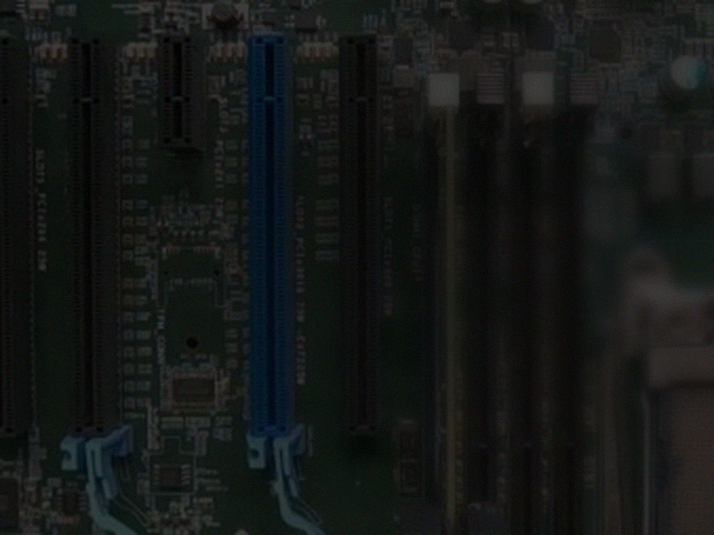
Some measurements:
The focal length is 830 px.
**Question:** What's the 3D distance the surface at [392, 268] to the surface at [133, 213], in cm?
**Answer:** 6.2 cm

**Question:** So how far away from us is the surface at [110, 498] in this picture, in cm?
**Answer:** 18.6 cm

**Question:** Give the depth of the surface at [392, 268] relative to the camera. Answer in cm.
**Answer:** 19.6 cm

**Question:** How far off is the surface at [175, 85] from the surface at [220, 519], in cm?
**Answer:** 10.2 cm

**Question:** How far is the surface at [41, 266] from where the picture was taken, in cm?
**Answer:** 19.9 cm

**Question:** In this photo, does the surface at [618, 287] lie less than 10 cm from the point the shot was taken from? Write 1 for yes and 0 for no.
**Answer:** 0

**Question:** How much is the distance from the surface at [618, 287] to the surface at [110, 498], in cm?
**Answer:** 12.5 cm

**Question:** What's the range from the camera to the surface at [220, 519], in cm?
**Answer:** 19.9 cm

